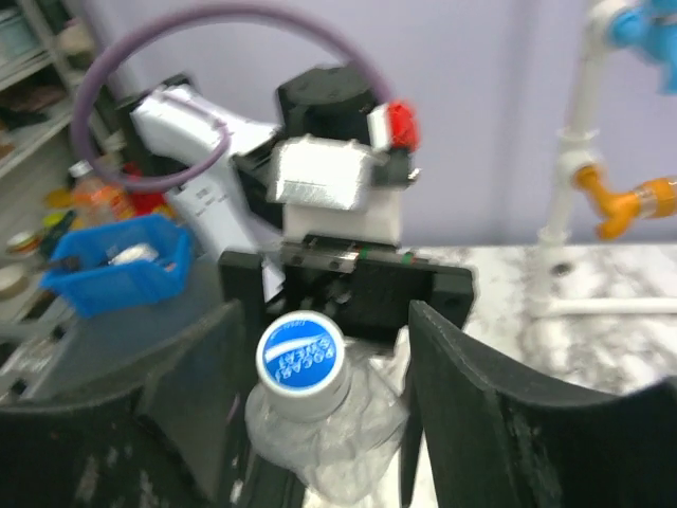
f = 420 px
Pixel column 329, row 453 appears at a camera distance of 16.3cm.
The picture puts pixel column 307, row 120 at a depth of 23.4cm.
The distance from the camera to pixel column 515, row 93 is 63.8cm.
In the real scene, pixel column 139, row 473 and pixel column 472, row 379 are separated by 6.3cm, point to point.
From the viewpoint of this photo, pixel column 472, row 379 is 7.8cm away.
The depth gap between pixel column 139, row 473 and the farther pixel column 266, row 483 is 47.3cm.
